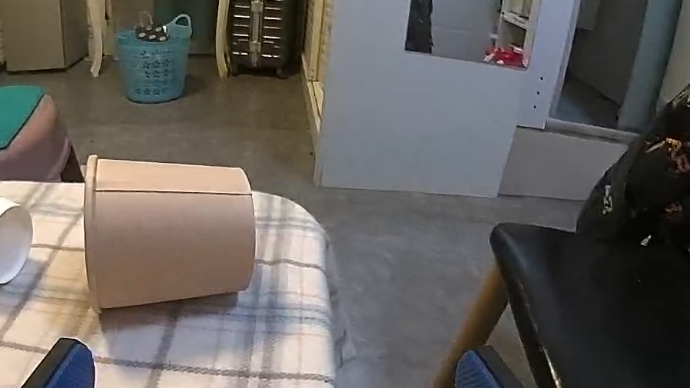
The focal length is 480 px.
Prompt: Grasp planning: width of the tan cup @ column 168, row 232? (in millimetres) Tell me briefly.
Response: The physical width of the tan cup @ column 168, row 232 comes out to 86 millimeters.

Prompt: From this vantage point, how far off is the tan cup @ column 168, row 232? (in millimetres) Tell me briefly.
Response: In camera coordinates, the tan cup @ column 168, row 232 has a depth of 229 millimeters.

